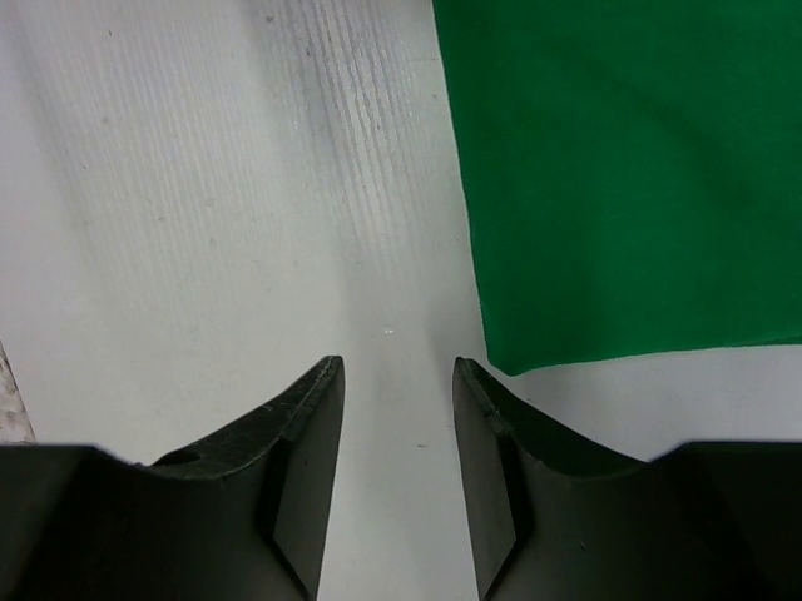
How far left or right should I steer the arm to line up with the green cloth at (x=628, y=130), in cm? right by 7.7
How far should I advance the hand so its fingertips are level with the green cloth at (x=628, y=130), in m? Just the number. 0.069
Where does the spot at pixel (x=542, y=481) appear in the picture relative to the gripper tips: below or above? below
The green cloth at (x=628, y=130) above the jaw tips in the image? yes
